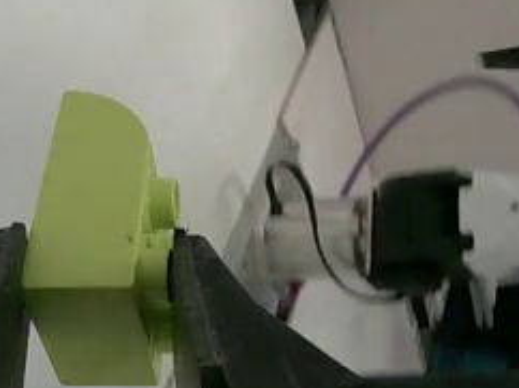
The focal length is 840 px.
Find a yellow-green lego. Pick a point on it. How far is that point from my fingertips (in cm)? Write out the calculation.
Where the fingertips would meet: at (98, 251), depth ~ 14.9 cm
Yellow-green lego: at (108, 215), depth ~ 14.4 cm
Forward = object depth - fingertip depth = 14.4 - 14.9 = -0.5 cm
Right of the fingertips ~ 0.2 cm
Down from the fingertips ~ -0.7 cm
Distance = sqrt(forward**2 + right**2 + down**2) = sqrt((-0.5)**2 + 0.2**2 + (-0.7)**2) = 0.9 cm
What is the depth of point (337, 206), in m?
0.649
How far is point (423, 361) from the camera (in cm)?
118.5
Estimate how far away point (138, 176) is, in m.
0.148
